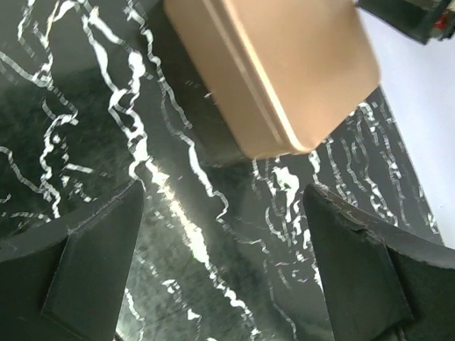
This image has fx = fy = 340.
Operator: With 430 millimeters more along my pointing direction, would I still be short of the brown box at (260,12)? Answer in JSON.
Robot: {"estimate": false}
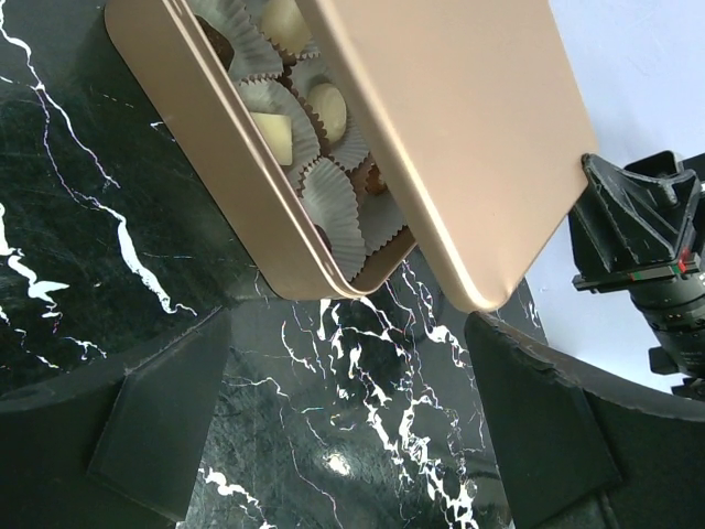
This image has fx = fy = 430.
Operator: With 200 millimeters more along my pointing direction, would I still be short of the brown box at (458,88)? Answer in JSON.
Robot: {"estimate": false}
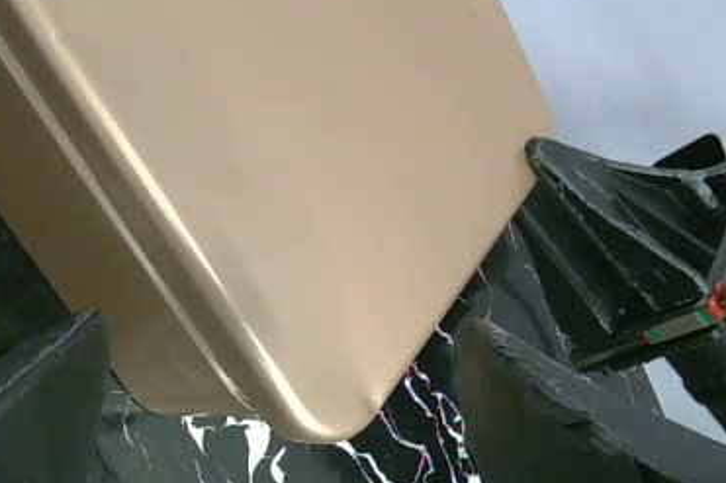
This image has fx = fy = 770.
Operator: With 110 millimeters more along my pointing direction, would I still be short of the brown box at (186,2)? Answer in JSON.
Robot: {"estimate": false}
